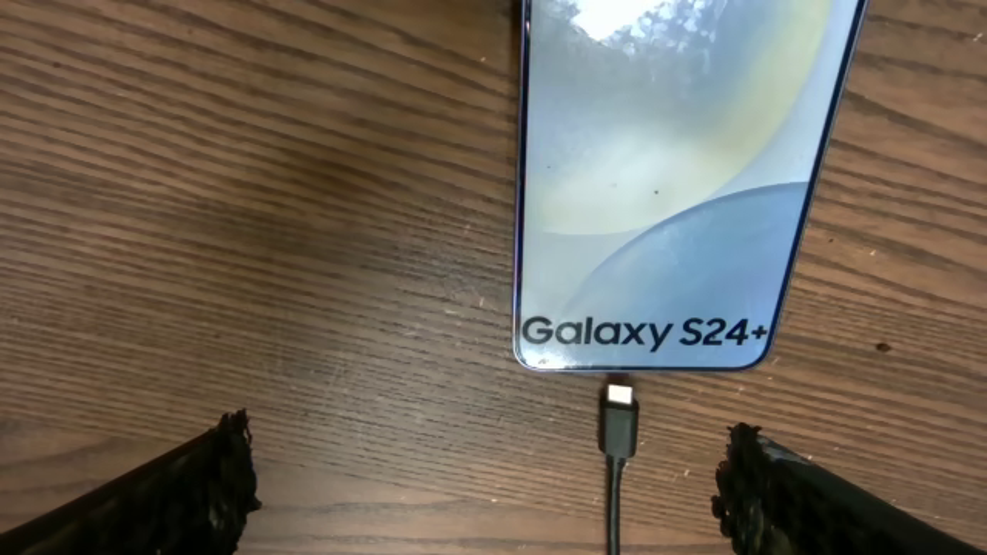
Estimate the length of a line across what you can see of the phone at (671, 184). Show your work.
Real size ≈ 7.4 cm
Edge pixels: (518, 181), (811, 187)
Apparent size = √((811 - 518)² + (187 - 181)²) = 293 px
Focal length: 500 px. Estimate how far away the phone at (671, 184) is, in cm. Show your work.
Depth = focal length · real size / apparent size = 500 · 7.4 / 293 = 12.6 cm
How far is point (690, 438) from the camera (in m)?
0.170
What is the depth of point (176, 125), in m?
0.127
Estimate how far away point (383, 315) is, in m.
0.150
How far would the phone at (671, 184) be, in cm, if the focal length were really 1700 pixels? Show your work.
Depth = focal length · real size / apparent size = 1700 · 7.4 / 293 = 42.9 cm
